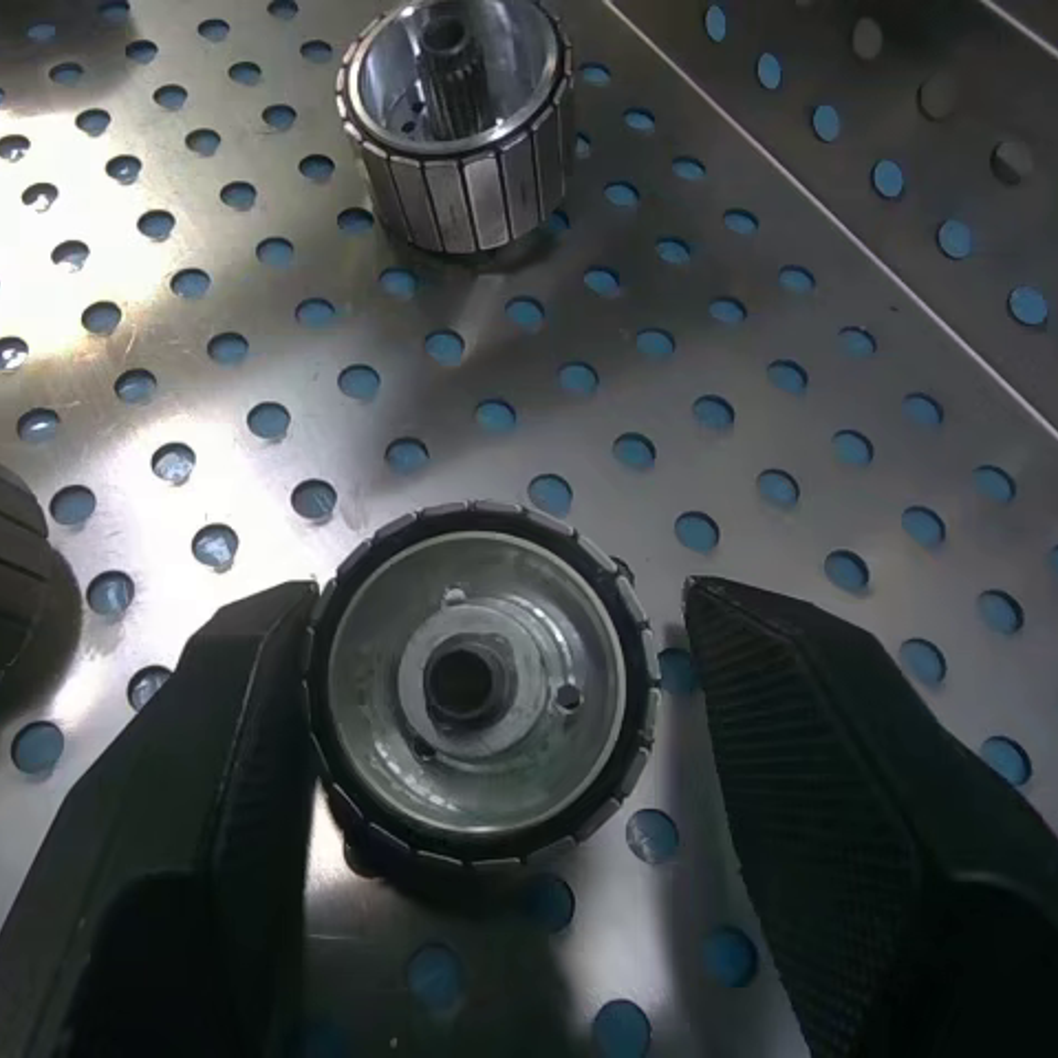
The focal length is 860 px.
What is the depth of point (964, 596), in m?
0.113
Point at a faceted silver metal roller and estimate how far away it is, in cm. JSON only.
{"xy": [455, 89], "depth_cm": 12.3}
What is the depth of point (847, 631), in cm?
8.6
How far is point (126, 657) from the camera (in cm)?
11.0
